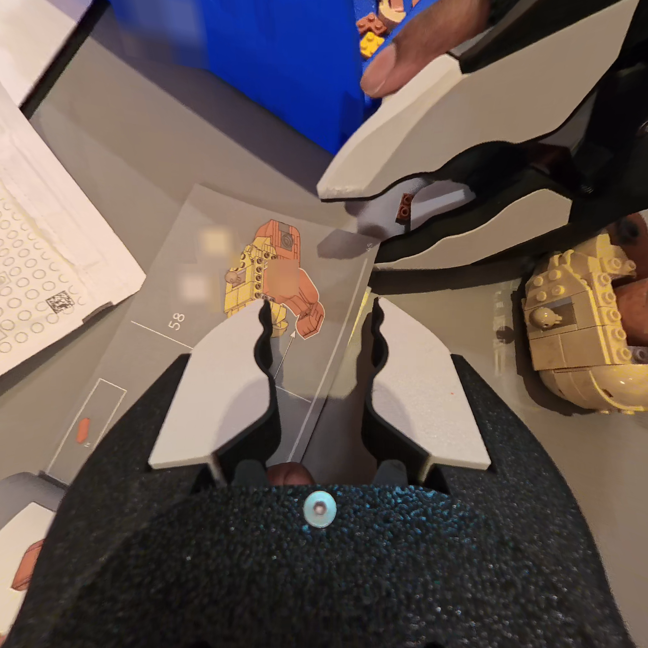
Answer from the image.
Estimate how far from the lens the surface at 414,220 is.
I'd say 15 cm.
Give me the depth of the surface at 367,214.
The camera is 17 cm from the surface at 367,214.
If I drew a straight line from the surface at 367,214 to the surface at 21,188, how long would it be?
Roughly 20 cm in a straight line.
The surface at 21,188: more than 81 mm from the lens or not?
yep
